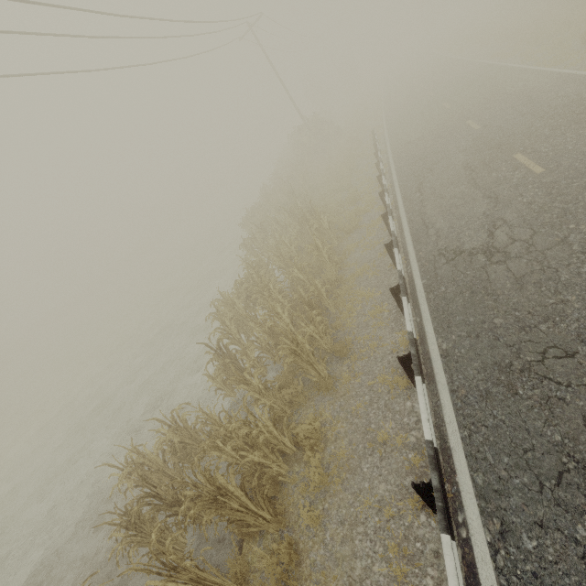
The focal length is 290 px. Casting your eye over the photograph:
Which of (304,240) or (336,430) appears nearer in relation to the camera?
(336,430)

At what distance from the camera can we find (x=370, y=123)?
28172mm

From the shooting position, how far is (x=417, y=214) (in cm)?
1002

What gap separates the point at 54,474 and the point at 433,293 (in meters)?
15.8

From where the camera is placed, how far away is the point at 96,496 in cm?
919

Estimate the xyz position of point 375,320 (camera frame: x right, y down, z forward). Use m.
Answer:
(2.16, 0.70, 7.62)

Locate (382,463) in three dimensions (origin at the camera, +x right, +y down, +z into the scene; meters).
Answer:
(1.51, 2.89, 4.95)

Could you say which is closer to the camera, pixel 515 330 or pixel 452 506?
pixel 452 506

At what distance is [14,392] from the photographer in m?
31.7

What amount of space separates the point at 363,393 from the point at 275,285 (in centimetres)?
485

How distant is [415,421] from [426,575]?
79.1 inches

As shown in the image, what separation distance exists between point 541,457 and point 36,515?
1516 cm

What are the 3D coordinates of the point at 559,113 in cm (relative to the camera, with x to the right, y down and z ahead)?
(877, -592, 963)

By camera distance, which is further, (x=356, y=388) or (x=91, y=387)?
(x=91, y=387)

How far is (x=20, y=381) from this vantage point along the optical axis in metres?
34.3

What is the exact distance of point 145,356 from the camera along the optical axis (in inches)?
643

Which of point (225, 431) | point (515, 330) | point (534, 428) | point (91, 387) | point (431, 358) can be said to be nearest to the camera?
point (534, 428)

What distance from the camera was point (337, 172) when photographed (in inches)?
806

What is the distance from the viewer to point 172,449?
700 cm

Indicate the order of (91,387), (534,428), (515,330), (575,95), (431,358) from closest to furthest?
1. (534,428)
2. (515,330)
3. (431,358)
4. (575,95)
5. (91,387)

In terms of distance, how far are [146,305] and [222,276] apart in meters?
10.5
